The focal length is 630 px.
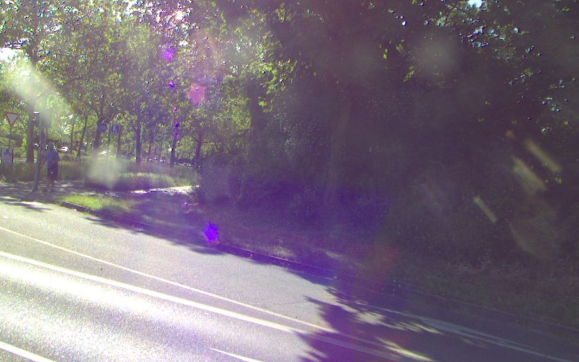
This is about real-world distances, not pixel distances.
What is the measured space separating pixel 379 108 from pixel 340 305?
9609 mm

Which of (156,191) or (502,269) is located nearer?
(502,269)

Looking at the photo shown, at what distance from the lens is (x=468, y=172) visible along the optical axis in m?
14.7

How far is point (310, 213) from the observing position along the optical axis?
610 inches

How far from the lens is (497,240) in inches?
517

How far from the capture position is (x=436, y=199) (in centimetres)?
1465

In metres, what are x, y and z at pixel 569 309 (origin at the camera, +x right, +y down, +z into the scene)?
(4.09, 1.85, 10.34)

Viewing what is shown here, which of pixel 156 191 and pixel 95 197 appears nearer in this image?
pixel 95 197

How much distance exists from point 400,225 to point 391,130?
7.70 m

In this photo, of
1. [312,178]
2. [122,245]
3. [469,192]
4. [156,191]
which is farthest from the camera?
[156,191]

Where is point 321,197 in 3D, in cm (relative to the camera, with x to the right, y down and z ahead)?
(73, 38, 1588)

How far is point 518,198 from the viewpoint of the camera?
13.9 meters

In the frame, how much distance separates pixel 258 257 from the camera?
12693 mm

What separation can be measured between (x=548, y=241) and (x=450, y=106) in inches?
217

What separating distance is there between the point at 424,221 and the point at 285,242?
296 centimetres

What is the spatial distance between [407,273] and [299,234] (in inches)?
131

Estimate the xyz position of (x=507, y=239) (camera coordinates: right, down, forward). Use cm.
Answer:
(411, 109, 1310)

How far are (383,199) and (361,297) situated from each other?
5.12 m

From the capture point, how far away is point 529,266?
12.9 metres

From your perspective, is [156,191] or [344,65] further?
[156,191]

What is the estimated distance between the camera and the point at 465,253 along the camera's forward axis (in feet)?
43.1

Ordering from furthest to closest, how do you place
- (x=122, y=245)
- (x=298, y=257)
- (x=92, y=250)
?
(x=298, y=257) → (x=122, y=245) → (x=92, y=250)

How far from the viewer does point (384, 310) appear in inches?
367
